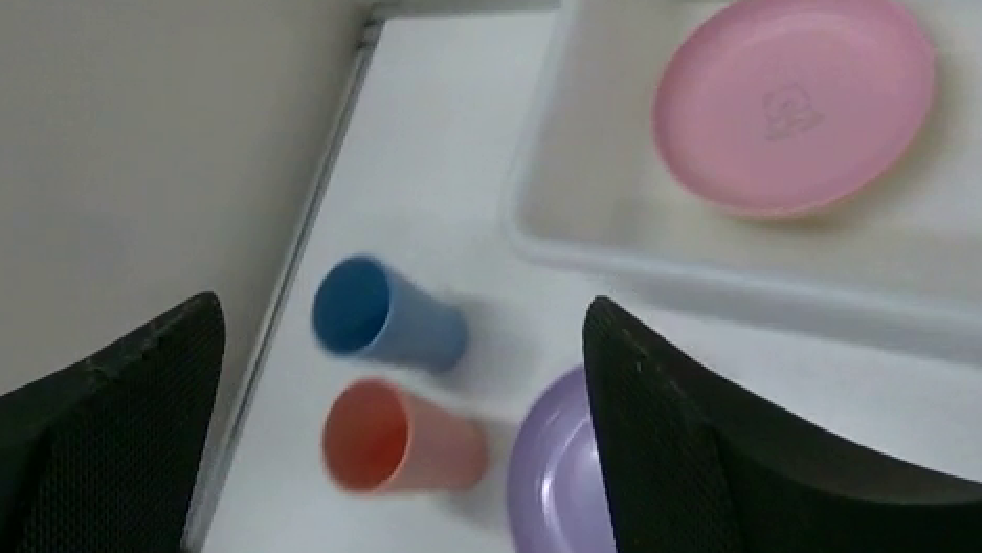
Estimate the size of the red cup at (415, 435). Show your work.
Physical size ≈ 13.6 cm
Opposite edges: (323, 435), (484, 435)
Apparent size = 484 - 323 = 161 px
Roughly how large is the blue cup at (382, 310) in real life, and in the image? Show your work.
Physical size ≈ 13.7 cm
Opposite edges: (315, 300), (466, 324)
Apparent size = √((466 - 315)² + (324 - 300)²) = 153 px
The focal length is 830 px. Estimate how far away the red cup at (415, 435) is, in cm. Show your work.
Distance from the camera = focal length · physical size / apparent size = 830 · 13.6 / 161 = 70.1 cm
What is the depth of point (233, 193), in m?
0.90
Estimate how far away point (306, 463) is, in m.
0.80
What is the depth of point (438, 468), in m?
0.62
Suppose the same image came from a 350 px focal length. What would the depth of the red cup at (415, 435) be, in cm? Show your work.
Distance from the camera = focal length · physical size / apparent size = 350 · 13.6 / 161 = 29.6 cm
